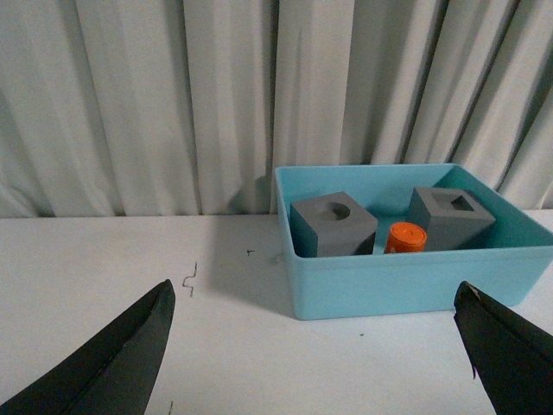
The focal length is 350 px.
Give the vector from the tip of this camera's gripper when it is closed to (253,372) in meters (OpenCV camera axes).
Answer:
(-0.033, 0.147, 0.260)

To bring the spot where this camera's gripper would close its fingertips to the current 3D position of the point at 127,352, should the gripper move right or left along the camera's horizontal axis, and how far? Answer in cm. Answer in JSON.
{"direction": "left", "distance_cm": 4.1}

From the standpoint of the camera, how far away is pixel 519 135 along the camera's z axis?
0.588 m

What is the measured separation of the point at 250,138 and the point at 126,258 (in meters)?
0.265

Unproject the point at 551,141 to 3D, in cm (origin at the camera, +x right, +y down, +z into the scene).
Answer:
(46.8, -12.1, 58.1)

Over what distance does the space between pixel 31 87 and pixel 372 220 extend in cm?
51.3

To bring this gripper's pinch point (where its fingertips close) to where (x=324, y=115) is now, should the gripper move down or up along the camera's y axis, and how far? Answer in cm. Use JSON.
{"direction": "up", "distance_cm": 16.9}

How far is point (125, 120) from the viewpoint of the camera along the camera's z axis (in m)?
0.519

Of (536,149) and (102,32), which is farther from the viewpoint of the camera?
(536,149)

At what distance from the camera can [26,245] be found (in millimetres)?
549

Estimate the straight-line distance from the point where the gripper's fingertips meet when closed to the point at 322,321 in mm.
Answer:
343

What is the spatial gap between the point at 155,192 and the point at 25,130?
20.8 cm

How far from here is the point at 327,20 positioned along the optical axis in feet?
1.485

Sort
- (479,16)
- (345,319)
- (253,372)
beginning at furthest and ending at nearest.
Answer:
(479,16)
(345,319)
(253,372)

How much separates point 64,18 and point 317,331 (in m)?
0.517

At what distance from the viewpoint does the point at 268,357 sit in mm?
377

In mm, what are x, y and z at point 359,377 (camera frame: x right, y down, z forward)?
(86, 171, 357)

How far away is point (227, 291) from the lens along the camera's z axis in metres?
0.464

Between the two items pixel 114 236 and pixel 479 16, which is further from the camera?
pixel 114 236

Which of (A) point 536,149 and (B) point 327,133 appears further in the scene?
(A) point 536,149

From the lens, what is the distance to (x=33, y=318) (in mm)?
421

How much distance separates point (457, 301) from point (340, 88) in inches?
17.94

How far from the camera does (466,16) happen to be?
1.538ft

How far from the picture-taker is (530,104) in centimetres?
55.8

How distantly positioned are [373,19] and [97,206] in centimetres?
53.7

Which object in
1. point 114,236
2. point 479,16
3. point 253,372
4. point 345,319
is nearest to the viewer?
point 253,372

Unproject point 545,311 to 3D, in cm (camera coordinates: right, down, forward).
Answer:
(34.7, 12.7, 43.9)
